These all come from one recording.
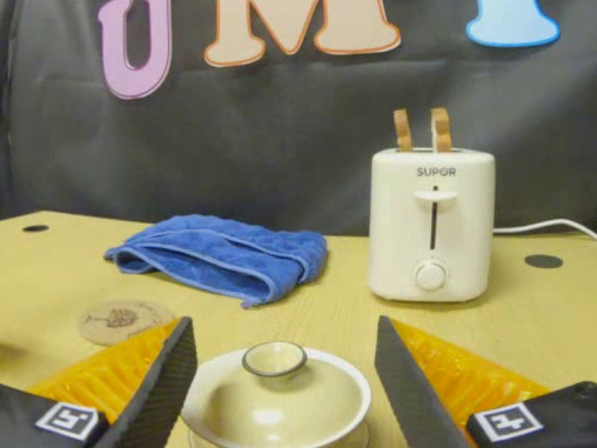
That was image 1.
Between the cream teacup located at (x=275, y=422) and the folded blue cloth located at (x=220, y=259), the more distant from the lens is the folded blue cloth.
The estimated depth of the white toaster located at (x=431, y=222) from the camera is 379 mm.
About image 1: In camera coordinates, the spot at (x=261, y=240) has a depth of 539 mm.
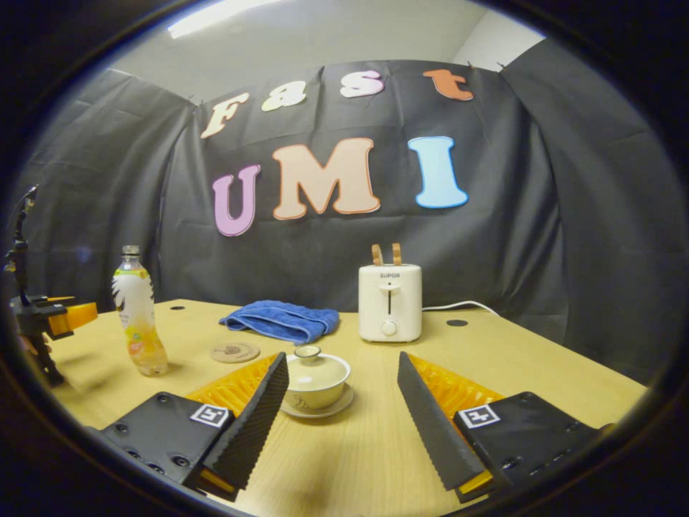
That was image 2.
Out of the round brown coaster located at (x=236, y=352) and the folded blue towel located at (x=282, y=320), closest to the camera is the round brown coaster.
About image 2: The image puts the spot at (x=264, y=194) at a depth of 902 mm.
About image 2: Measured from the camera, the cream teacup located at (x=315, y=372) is 220 mm away.
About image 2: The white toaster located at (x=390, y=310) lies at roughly 464 mm from the camera.
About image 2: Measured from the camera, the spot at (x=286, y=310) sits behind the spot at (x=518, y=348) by 253 mm.
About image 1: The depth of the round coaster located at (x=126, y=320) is 360 mm.
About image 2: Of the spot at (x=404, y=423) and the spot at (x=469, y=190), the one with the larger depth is the spot at (x=469, y=190).
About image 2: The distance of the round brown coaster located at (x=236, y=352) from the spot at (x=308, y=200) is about 659 mm.
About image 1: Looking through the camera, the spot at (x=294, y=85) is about 706 mm away.
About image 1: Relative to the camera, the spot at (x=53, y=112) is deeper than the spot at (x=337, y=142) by 173 mm.
